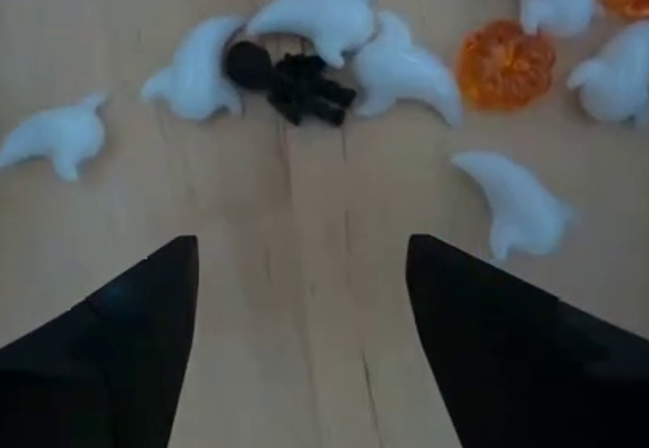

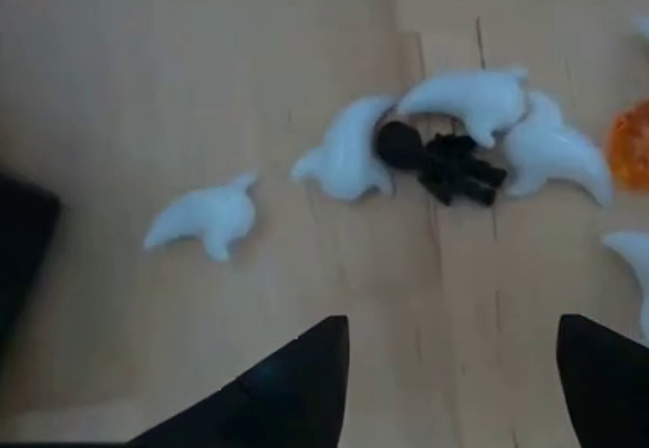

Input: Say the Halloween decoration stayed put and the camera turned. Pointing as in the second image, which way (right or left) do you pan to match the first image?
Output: right
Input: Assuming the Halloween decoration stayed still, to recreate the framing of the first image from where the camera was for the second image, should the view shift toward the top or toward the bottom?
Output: toward the bottom
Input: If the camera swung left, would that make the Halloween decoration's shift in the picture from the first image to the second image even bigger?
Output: yes
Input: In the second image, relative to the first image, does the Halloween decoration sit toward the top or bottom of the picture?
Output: bottom
